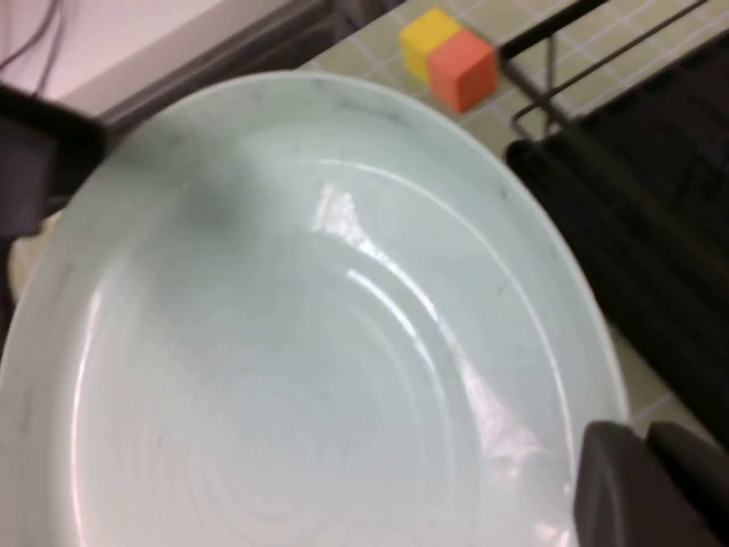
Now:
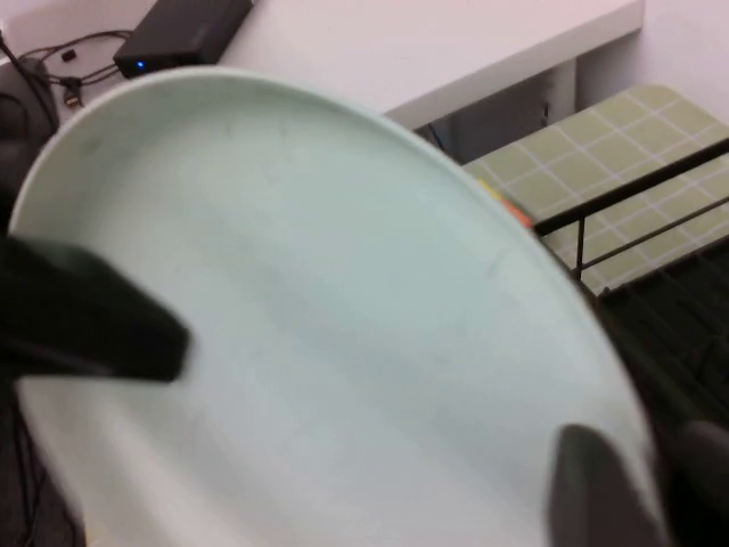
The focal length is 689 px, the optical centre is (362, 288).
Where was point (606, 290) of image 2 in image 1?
[578, 116]
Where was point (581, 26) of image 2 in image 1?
out of view
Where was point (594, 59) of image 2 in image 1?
out of view
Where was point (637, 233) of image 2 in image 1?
[607, 51]
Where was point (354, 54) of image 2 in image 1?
out of view
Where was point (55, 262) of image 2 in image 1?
out of view
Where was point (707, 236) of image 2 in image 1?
[682, 46]
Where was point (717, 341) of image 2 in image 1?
[697, 156]
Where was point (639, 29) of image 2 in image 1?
out of view
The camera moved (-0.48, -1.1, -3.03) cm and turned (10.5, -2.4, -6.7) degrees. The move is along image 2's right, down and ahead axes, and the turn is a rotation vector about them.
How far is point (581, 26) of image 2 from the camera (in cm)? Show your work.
Same point in image 1: out of view, so can't triangulate
Depth ≈ 66.9 cm
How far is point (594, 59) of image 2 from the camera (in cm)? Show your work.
Same point in image 1: out of view, so can't triangulate
Depth ≈ 74.4 cm
